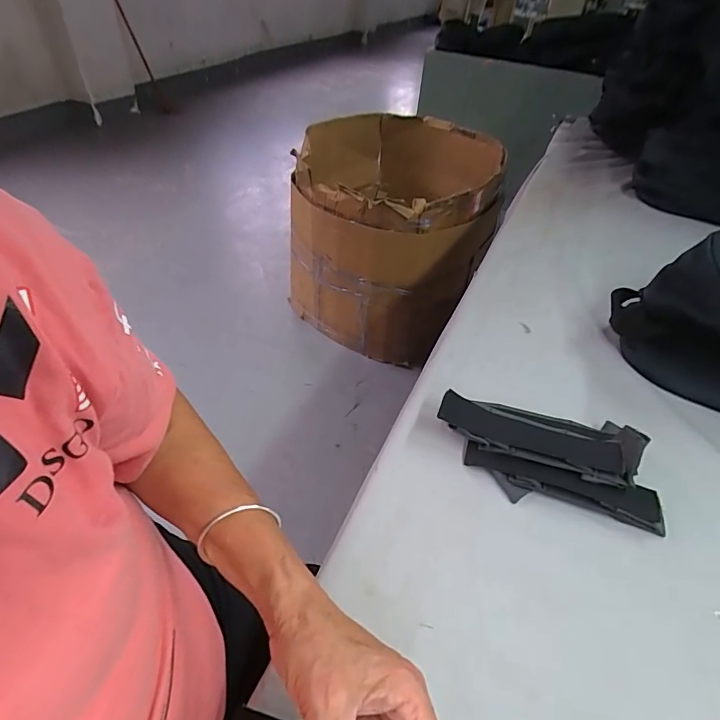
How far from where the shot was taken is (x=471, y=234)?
4.780ft

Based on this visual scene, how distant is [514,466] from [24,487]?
1.343 ft

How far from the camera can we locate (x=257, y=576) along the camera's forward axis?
0.903 ft

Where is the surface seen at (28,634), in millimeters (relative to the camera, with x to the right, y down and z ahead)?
(-129, 107, 176)

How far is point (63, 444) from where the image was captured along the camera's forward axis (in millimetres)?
196

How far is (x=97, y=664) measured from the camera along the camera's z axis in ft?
0.667

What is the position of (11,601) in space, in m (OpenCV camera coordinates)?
(-0.132, 0.092, 0.171)

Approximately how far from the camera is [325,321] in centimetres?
173.9

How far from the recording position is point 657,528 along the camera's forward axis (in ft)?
1.410

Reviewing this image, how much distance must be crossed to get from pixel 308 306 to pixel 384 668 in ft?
5.206

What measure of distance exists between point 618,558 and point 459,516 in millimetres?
145

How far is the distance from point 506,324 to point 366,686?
1.778ft

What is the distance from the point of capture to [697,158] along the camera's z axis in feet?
2.968

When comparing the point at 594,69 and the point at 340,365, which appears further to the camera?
the point at 594,69

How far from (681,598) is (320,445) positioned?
1.092 m

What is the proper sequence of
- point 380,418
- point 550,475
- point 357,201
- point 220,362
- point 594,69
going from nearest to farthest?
point 550,475 → point 357,201 → point 380,418 → point 220,362 → point 594,69

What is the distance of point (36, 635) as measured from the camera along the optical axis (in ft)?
0.587

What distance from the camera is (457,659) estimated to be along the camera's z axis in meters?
0.349

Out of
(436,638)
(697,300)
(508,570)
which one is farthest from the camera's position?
(697,300)

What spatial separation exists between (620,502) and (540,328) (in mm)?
291

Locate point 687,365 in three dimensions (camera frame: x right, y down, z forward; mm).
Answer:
(399, 7, 552)

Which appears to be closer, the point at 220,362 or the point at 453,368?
the point at 453,368

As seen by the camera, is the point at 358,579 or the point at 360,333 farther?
the point at 360,333
